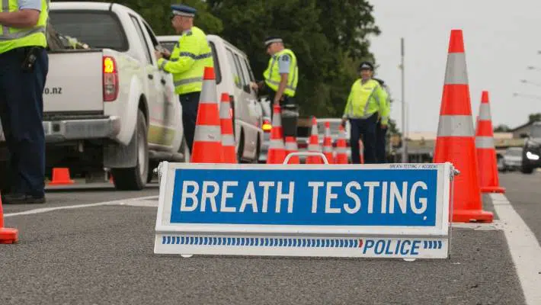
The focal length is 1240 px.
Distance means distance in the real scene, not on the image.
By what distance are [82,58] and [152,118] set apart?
187 centimetres

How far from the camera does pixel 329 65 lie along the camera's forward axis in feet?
140

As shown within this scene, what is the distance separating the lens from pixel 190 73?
1298 centimetres

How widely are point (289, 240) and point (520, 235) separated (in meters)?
2.00

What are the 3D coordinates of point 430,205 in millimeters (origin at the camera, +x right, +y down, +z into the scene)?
(724, 240, 5617)

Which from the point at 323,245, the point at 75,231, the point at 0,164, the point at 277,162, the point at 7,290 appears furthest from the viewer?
the point at 277,162

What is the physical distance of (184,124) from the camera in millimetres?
12898

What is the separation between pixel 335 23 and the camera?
45.1 meters

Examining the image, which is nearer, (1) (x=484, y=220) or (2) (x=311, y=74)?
(1) (x=484, y=220)

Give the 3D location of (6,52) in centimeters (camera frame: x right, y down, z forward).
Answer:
(-196, -74, 921)

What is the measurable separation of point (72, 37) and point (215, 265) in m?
7.94

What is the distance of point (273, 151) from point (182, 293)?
10082 millimetres

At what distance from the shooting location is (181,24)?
1304 cm

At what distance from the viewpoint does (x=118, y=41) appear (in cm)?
1307

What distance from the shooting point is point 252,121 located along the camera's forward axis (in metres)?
17.9

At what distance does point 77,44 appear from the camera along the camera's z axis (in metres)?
12.1

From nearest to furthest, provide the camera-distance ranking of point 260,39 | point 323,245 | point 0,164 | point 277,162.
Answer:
point 323,245, point 0,164, point 277,162, point 260,39

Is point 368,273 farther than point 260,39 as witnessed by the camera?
No

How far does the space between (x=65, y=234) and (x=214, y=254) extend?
142 centimetres

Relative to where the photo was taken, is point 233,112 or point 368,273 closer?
point 368,273

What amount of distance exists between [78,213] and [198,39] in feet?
16.3

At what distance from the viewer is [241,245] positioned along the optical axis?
5.71 m

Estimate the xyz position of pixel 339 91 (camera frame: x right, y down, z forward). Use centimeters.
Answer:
(348, -306, 6262)
